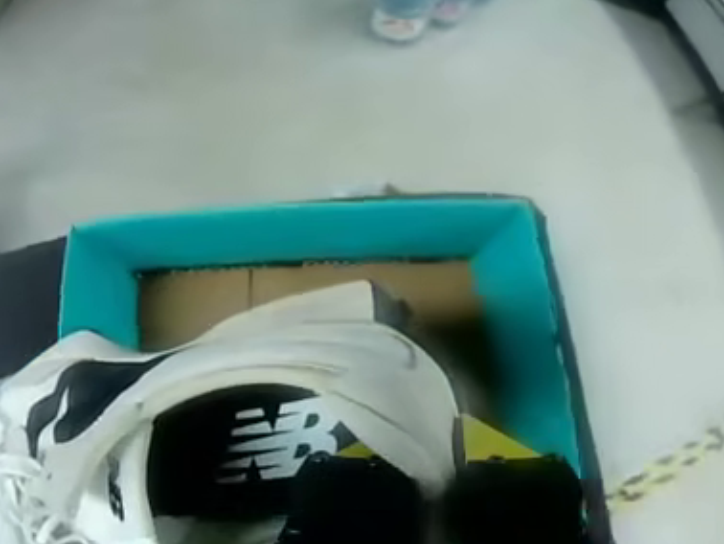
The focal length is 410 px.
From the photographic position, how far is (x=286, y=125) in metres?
1.40

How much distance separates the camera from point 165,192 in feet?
4.25

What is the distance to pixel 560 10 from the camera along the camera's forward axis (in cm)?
179.4

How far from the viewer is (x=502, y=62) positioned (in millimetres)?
1593

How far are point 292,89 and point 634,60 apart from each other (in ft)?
6.44

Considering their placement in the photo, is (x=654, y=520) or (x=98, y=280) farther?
(x=654, y=520)

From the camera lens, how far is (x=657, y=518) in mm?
1061

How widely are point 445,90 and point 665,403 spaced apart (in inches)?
61.64

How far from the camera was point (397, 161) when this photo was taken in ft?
4.56

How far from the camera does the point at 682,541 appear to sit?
1022 mm

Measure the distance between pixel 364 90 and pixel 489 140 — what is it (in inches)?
20.63

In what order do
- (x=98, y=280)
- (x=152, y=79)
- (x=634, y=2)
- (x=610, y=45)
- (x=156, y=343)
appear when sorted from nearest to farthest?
(x=98, y=280) < (x=156, y=343) < (x=152, y=79) < (x=610, y=45) < (x=634, y=2)

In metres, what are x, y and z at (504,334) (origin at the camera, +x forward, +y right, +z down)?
(0.388, 0.142, 0.064)

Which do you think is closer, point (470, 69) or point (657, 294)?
point (657, 294)

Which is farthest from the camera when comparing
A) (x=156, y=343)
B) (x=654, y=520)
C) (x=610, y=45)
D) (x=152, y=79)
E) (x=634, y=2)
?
(x=634, y=2)

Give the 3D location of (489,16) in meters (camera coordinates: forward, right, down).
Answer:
(1.686, 0.583, -1.306)

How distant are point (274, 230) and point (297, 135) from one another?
3.778 feet

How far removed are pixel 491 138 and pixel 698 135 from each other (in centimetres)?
146.0

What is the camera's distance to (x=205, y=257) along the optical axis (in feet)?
1.30

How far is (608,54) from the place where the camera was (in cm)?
172.8

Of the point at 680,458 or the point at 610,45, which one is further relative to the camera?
the point at 610,45

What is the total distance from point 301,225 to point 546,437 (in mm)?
280

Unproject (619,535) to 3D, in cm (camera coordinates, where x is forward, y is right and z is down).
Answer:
(104.5, 89.9, 101.1)
